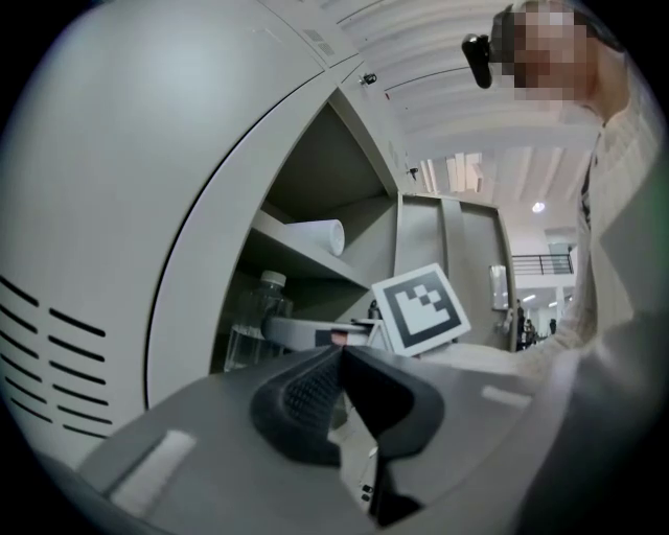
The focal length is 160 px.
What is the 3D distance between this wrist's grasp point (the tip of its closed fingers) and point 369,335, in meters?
0.022

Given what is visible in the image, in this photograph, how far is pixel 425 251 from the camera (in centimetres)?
28.4

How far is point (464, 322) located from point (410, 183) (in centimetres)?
47.5

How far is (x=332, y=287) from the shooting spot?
0.367 m

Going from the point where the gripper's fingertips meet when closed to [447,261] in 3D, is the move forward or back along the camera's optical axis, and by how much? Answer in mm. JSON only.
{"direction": "forward", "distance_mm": 147}

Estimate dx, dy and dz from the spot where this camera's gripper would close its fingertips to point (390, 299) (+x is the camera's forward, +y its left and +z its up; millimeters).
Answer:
(12, -35, 28)

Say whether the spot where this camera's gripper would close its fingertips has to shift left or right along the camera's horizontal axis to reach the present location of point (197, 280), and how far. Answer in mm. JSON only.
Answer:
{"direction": "left", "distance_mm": 70}

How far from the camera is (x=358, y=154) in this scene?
0.262 metres

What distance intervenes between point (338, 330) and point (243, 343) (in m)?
0.150

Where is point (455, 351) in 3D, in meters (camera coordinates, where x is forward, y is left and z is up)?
(0.110, -0.104, -0.074)

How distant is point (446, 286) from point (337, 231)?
0.157m

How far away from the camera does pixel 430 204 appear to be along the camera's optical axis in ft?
1.017

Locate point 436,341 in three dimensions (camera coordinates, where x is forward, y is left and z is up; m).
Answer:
(0.099, -0.073, -0.054)

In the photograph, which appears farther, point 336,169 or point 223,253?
point 336,169

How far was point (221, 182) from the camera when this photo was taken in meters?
0.063

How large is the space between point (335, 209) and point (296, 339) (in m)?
0.416

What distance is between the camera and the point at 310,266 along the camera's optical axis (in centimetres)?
24.1

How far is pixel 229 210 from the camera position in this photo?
0.068m

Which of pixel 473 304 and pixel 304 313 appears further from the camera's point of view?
pixel 304 313

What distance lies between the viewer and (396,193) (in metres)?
0.331

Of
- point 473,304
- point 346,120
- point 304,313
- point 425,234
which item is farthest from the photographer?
point 304,313

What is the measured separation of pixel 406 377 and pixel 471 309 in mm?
275

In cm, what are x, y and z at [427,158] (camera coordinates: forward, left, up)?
(122.7, -87.5, 106.3)

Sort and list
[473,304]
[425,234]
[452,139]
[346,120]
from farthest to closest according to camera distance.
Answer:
[452,139] > [425,234] > [473,304] > [346,120]

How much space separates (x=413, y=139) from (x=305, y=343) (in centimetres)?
180.3

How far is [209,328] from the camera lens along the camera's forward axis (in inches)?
2.35

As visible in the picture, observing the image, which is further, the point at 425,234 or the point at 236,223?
the point at 425,234
